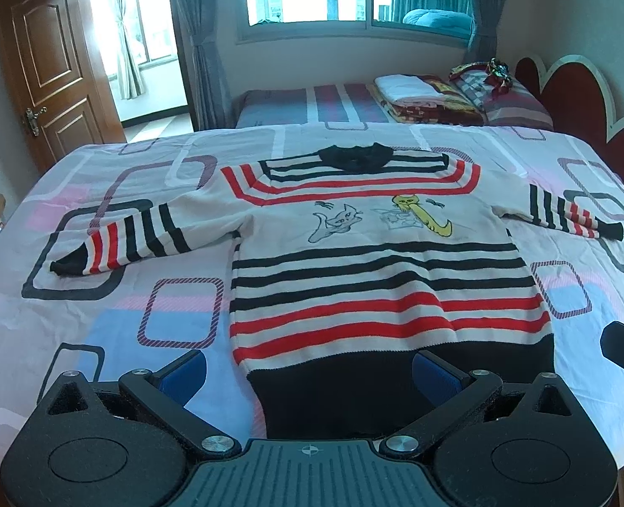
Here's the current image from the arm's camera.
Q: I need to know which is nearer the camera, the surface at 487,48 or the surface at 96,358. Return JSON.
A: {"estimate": "surface at 96,358"}
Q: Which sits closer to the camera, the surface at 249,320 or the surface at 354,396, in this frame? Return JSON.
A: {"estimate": "surface at 354,396"}
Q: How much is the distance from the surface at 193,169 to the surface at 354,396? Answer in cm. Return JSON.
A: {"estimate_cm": 55.5}
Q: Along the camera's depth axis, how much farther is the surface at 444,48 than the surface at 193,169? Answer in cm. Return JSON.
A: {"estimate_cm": 109.6}
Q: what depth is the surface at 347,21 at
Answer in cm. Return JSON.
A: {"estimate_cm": 166.5}
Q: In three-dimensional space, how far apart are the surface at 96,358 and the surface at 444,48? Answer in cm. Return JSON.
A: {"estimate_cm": 243.6}
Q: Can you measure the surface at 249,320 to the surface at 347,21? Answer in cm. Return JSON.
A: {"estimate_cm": 211.1}
